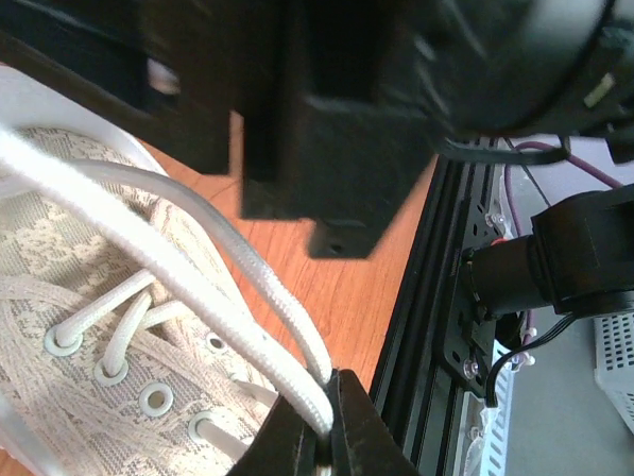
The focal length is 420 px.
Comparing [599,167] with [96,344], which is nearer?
[96,344]

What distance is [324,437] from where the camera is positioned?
0.233 ft

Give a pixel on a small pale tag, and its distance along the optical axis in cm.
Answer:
(596, 91), 7.8 cm

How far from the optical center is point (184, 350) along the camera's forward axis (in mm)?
130

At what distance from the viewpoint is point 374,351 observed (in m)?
0.274

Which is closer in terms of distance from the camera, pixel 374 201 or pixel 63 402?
pixel 374 201

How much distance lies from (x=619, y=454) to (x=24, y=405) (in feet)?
2.221

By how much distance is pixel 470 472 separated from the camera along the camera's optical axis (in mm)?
302

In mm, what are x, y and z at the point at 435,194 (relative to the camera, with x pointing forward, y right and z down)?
(402, 115, -41)

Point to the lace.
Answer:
(314,387)

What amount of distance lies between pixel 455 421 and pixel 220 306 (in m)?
0.296

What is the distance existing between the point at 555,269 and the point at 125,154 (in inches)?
11.24

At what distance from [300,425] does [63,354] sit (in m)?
0.081

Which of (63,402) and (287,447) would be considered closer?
(287,447)

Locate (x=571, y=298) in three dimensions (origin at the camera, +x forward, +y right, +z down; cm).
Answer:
(28.4, 17.7, 4.2)

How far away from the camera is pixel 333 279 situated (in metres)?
0.270

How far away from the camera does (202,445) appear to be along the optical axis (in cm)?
11.7

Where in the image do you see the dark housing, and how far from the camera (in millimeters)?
(537, 52), 68 millimeters

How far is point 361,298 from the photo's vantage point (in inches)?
11.12

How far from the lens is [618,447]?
53.3cm
